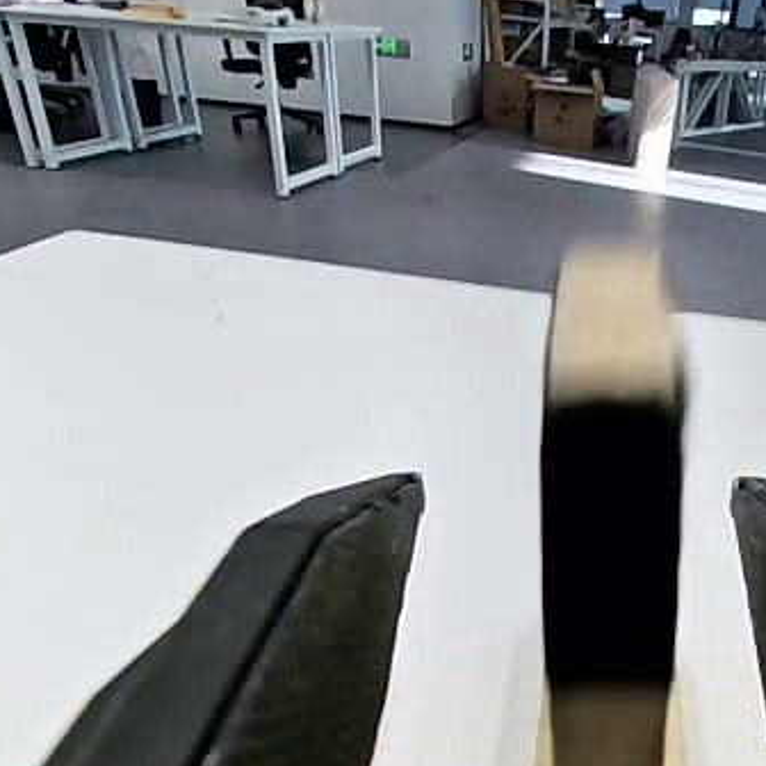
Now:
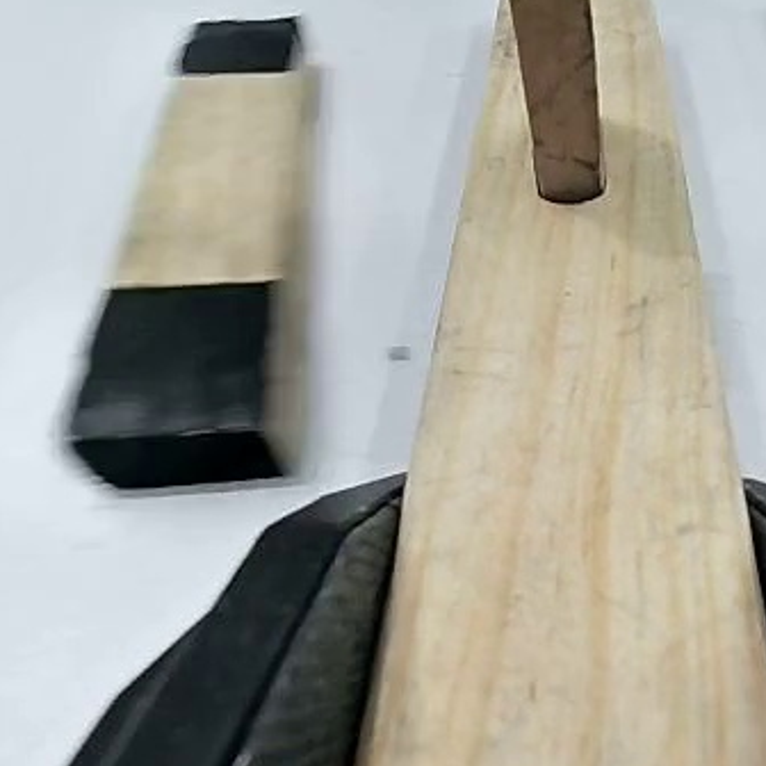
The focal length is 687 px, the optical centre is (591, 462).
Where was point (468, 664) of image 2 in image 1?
out of view
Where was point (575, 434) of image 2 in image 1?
out of view
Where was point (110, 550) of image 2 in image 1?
out of view
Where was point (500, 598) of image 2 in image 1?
out of view
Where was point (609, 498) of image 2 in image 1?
out of view
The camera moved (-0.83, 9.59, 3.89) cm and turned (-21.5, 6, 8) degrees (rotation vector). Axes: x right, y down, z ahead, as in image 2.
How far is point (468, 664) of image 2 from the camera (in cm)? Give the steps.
Same point in image 1: out of view, so can't triangulate
Estimated depth ~ 7.3 cm
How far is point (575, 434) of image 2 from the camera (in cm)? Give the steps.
Same point in image 1: out of view, so can't triangulate
Estimated depth ~ 9.1 cm
